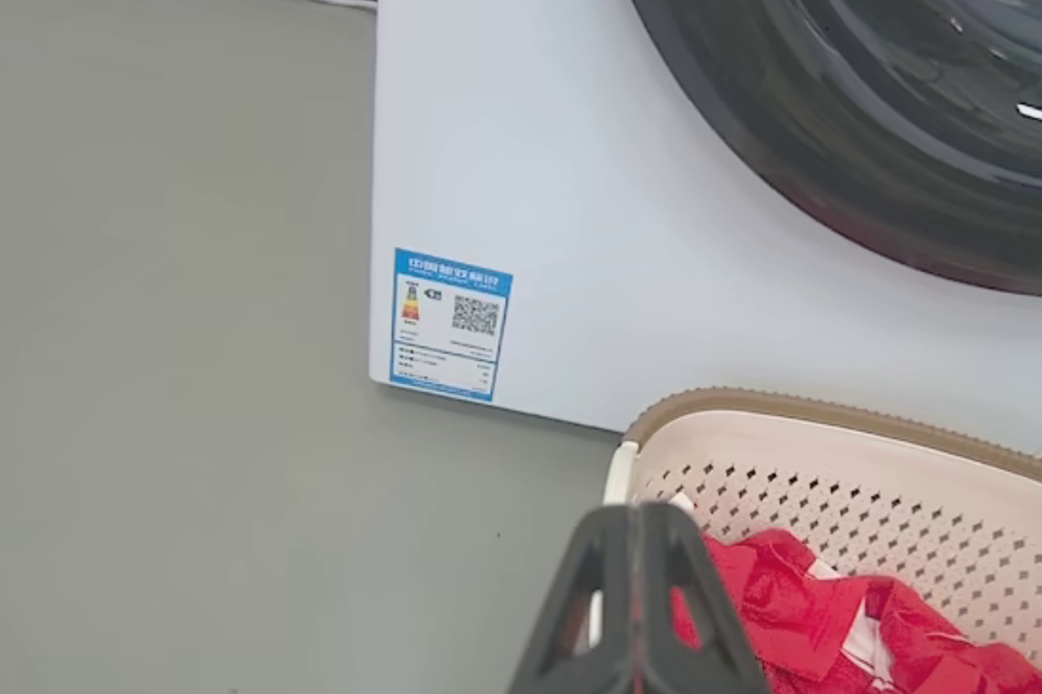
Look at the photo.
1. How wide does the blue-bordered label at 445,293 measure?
~2.6 in.
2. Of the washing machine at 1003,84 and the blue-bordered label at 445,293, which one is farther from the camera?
The blue-bordered label.
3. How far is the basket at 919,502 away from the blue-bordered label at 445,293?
~11.6 in.
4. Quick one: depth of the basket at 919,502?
~21.1 in.
